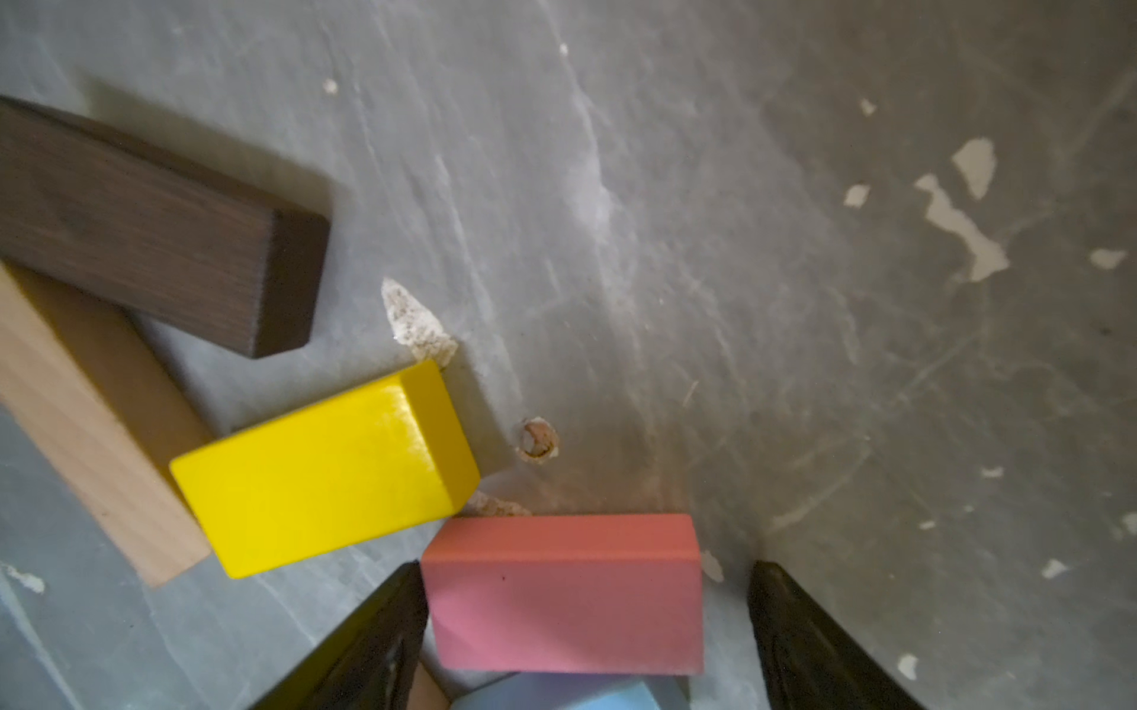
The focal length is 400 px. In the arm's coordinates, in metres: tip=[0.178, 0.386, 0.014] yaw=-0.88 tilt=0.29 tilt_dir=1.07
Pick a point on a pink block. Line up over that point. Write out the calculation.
Pink block: pixel (566, 593)
Where the gripper would land: (583, 585)
Gap right in the image ≈ -0.003 m
Gap up in the image ≈ 0.005 m
Image right, in the arm's axes = (cos(yaw), sin(yaw)) = (cos(-0.88), sin(-0.88)) = (0.637, -0.771)
Image up, in the arm's axes = (-sin(yaw), cos(yaw)) = (0.771, 0.637)
Move = gap right × image right + gap up × image up = -0.003 × (0.637, -0.771) + 0.005 × (0.771, 0.637) = (0.002, 0.005) m
New position = tip + move = (0.178, 0.386) + (0.002, 0.005) = (0.180, 0.391) m
Length of the move = √(0.002² + 0.005²) = 0.005 m
Lined up to begin with (within 0.02 m)? 0.005 < 0.02, so yes
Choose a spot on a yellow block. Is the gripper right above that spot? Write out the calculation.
Yellow block: pixel (326, 473)
Where the gripper would land: (583, 585)
Gap right in the image ≈ -0.052 m
Gap up in the image ≈ 0.029 m
Image right, in the arm's axes = (cos(yaw), sin(yaw)) = (cos(-0.88), sin(-0.88)) = (0.637, -0.771)
Image up, in the arm's axes = (-sin(yaw), cos(yaw)) = (0.771, 0.637)
Move = gap right × image right + gap up × image up = -0.052 × (0.637, -0.771) + 0.029 × (0.771, 0.637) = (-0.011, 0.059) m
New position = tip + move = (0.178, 0.386) + (-0.011, 0.059) = (0.167, 0.445) m
Length of the move = √((-0.011)² + 0.059²) = 0.060 m
Lined up (within 0.02 m)? 0.060 ≥ 0.02, so no
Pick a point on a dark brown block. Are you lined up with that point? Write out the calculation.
Dark brown block: pixel (154, 234)
Where the gripper would land: (583, 585)
Gap right in the image ≈ -0.082 m
Gap up in the image ≈ 0.074 m
Image right, in the arm's axes = (cos(yaw), sin(yaw)) = (cos(-0.88), sin(-0.88)) = (0.637, -0.771)
Image up, in the arm's axes = (-sin(yaw), cos(yaw)) = (0.771, 0.637)
Move = gap right × image right + gap up × image up = -0.082 × (0.637, -0.771) + 0.074 × (0.771, 0.637) = (0.005, 0.110) m
New position = tip + move = (0.178, 0.386) + (0.005, 0.110) = (0.183, 0.496) m
Length of the move = √(0.005² + 0.110²) = 0.110 m
Lined up (within 0.02 m)? 0.110 ≥ 0.02, so no
